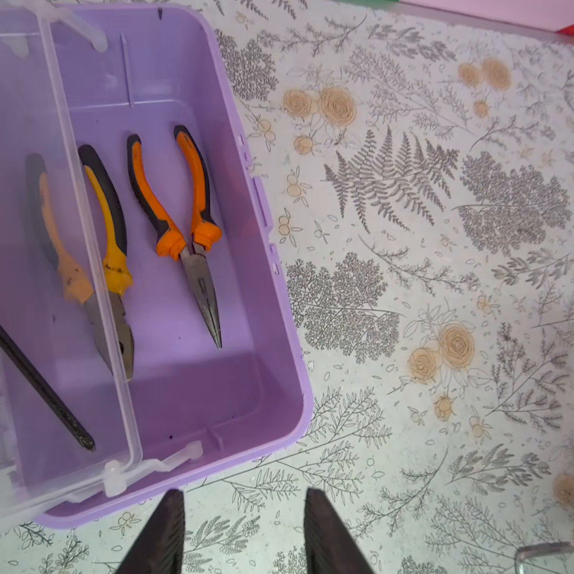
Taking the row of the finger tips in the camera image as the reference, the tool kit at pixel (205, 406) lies above it.
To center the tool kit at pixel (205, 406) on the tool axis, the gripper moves 1.1 inches to the left and 3.2 inches down.
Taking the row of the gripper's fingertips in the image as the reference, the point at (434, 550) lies below it.
